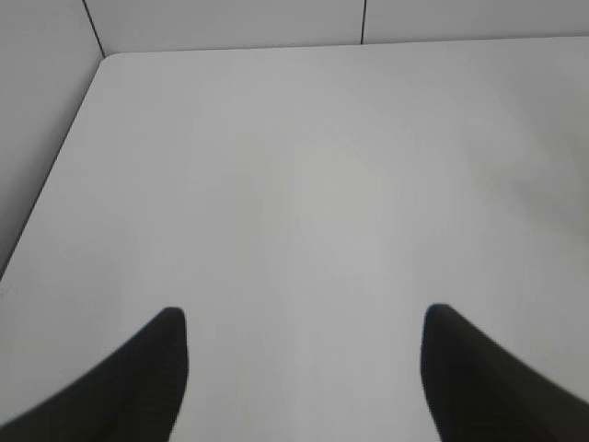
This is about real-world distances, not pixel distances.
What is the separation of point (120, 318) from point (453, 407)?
352mm

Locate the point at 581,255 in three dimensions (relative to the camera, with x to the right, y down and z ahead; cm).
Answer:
(26.9, 4.7, 43.0)

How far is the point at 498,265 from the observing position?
0.424 metres

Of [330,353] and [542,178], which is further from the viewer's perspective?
[542,178]

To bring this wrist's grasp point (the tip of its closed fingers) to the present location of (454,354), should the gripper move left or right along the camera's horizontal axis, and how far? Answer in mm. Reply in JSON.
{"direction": "right", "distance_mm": 31}

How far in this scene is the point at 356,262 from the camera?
0.429 m

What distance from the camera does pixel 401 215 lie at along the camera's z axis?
1.536 feet

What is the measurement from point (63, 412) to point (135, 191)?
1.471ft

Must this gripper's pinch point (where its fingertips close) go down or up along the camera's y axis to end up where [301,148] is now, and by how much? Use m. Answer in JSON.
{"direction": "up", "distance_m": 0.104}

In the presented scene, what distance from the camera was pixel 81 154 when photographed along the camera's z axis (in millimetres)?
542

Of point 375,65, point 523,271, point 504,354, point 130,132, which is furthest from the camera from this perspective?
point 375,65

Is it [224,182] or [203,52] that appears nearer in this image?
[224,182]

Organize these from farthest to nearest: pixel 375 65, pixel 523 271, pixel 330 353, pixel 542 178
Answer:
pixel 375 65 > pixel 542 178 > pixel 523 271 > pixel 330 353

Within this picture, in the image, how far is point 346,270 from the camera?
1.389ft

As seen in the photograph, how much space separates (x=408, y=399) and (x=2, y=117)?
0.471 meters

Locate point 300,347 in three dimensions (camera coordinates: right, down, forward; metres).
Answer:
(0.005, 0.116, 0.373)

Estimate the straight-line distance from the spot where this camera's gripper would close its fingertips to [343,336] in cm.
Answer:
27.1

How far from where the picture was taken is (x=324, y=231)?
17.93 inches

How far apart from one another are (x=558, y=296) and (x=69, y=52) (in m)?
0.634

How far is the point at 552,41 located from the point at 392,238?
48.2cm

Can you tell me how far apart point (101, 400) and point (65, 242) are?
422 millimetres

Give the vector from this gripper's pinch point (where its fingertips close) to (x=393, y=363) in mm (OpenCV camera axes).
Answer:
(76, 90, 242)

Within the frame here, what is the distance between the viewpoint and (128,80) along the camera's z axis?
2.129 feet

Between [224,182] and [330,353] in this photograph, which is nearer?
[330,353]

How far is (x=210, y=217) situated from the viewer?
18.52 inches

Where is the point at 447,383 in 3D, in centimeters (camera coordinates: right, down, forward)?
(3.4, 4.0, 10.2)

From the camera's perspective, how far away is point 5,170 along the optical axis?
1.564 ft
